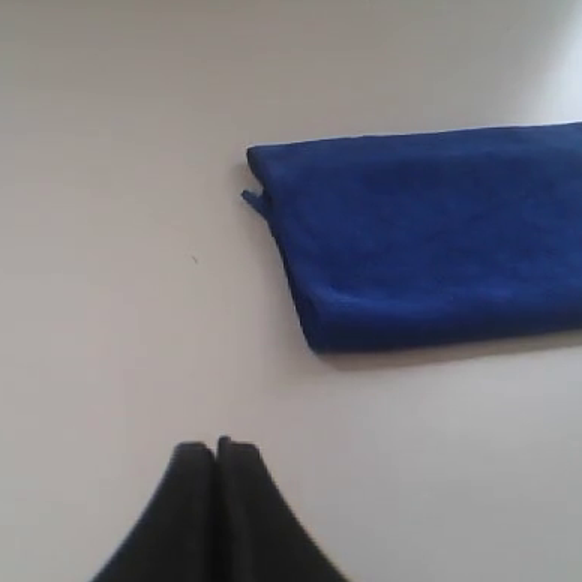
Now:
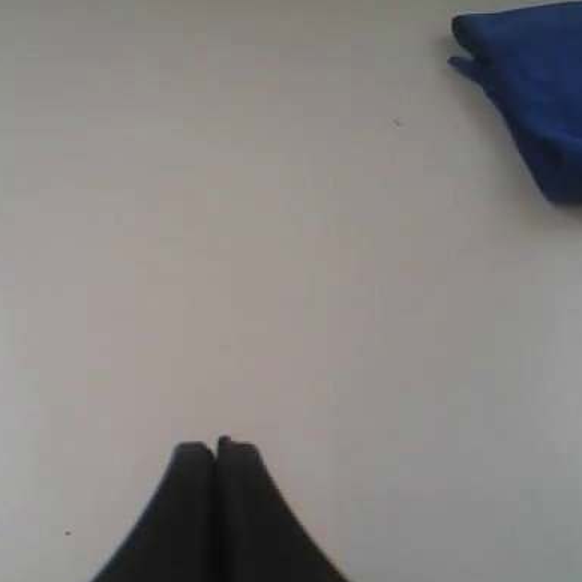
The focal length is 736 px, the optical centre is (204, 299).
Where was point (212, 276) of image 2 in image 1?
[28, 435]
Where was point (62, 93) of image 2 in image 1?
out of view
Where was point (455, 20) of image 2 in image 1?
[249, 151]
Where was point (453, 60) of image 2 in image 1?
[245, 194]
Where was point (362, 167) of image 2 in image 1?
[164, 310]
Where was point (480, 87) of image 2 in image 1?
[267, 223]
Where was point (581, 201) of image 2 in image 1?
[335, 351]
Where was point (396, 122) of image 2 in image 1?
[195, 260]
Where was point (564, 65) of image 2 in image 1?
[332, 211]
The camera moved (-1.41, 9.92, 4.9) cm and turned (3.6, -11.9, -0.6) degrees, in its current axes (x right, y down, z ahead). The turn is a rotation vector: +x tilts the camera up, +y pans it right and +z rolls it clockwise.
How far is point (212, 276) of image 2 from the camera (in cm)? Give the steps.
Match in image 1: (28, 435)
Lens distortion: small
Corrected for the turn = (28, 435) rotated by (-3.6, 11.9, 0.6) degrees = (181, 478)
Disparity in y = 478 - 276 = 202 px
Pixels from centre = 478 - 299 = 179 px
Depth = (focal length * move down - pixels from centre * move ahead) / disparity = (736 * 9.92 - 179 * 4.9) / 202 = (7301.12 - 877.1) / 202 = 6424.02 / 202 = 31.8 cm
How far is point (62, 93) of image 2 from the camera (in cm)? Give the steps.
Match in image 1: out of view, so can't triangulate
Depth by eye ~ 44.3 cm
